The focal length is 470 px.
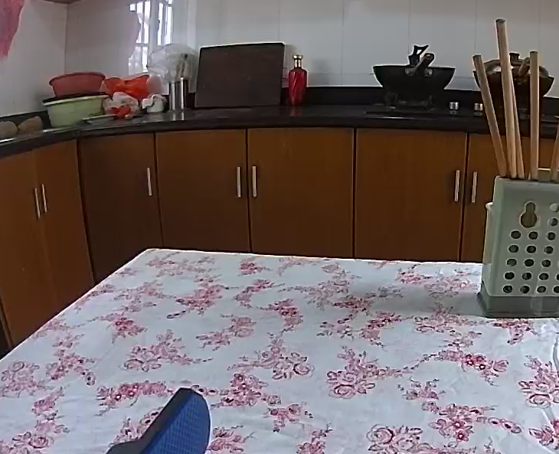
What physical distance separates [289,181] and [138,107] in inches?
39.95

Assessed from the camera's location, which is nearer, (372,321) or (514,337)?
(514,337)

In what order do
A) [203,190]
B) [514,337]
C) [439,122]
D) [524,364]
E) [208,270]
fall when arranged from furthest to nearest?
[203,190], [439,122], [208,270], [514,337], [524,364]

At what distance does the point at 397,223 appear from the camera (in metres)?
1.593

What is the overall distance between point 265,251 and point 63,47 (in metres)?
1.764

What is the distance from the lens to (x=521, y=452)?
0.803ft

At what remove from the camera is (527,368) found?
1.092 feet

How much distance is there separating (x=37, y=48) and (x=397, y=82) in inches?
74.77

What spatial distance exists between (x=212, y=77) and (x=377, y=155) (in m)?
0.989

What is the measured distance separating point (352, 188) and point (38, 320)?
4.207 ft

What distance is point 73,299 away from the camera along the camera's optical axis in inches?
73.07

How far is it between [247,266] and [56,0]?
93.92 inches

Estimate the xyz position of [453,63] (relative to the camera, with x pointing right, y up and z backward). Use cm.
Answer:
(73.5, 73.6, -190.3)

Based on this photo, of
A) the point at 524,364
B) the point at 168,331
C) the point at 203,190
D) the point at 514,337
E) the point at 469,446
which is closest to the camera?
the point at 469,446

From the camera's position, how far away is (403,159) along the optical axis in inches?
60.05

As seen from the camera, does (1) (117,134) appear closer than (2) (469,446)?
No

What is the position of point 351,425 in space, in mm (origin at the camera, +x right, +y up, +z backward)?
(44, -133, -297)

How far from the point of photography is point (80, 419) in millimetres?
310

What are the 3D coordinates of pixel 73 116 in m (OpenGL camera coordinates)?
(-1.032, 0.528, -2.113)

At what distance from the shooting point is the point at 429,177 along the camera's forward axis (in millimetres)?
1519

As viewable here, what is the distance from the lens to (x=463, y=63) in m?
1.891

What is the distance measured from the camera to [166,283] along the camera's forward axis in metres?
0.548

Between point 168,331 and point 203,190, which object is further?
point 203,190
